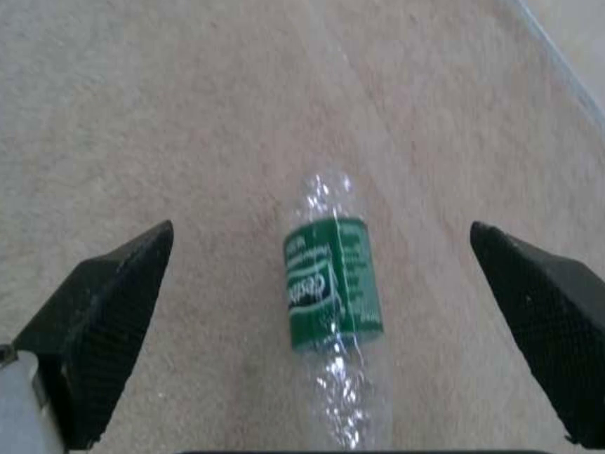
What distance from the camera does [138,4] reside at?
261 mm

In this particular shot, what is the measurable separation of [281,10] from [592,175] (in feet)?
1.362

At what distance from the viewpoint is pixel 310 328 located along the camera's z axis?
0.179 metres

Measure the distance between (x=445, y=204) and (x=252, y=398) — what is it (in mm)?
217

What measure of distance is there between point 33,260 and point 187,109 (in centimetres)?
11.9

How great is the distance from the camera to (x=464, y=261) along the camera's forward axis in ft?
0.979

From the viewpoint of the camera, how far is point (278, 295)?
22.4 centimetres

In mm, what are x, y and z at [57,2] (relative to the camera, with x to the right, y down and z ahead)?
(-173, -119, 235)

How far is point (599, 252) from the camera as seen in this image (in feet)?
1.268

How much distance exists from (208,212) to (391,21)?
287mm

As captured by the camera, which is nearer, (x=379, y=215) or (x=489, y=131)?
(x=379, y=215)

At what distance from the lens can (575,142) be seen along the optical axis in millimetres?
454

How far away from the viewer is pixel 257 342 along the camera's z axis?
20.8cm

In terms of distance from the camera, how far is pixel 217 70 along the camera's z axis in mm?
269

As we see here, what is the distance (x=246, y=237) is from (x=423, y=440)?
153 mm

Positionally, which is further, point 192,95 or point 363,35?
point 363,35

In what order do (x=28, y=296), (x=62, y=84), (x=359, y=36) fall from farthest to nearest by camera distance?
(x=359, y=36)
(x=62, y=84)
(x=28, y=296)

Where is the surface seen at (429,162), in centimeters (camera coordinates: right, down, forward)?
(12.0, -4.6, 32.8)

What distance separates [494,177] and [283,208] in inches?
9.51

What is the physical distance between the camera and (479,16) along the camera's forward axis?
482 millimetres

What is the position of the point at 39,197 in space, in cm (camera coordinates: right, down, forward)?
(-14.8, -1.2, 18.8)

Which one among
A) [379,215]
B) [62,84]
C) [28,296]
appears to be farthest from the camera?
[379,215]

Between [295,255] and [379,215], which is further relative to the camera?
[379,215]
